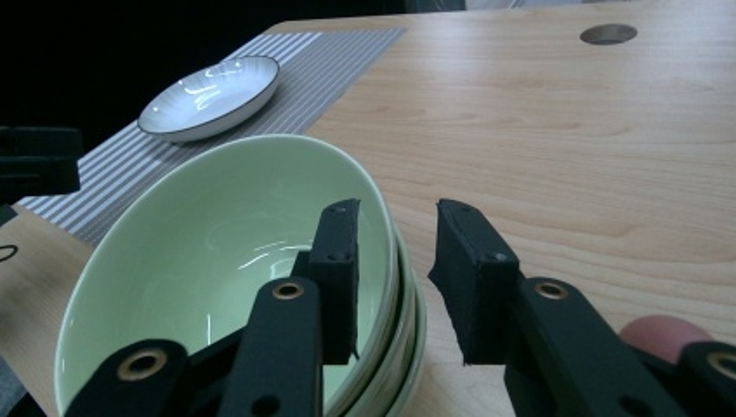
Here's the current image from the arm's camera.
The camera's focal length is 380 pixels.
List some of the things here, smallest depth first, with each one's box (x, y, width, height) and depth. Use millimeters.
- light green bowl: [54, 136, 345, 278], 173 mm
- striped gray placemat: [21, 28, 383, 217], 502 mm
- white shallow bowl: [137, 56, 142, 86], 503 mm

